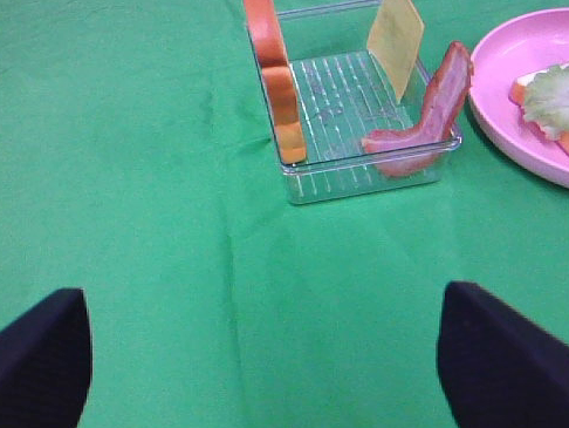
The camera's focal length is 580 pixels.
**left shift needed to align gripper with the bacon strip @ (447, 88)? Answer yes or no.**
no

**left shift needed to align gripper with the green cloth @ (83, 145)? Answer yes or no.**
yes

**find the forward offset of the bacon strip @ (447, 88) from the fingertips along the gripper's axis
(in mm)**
Approx. 317 millimetres.

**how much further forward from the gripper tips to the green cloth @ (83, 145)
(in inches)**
Roughly 15.1 inches.

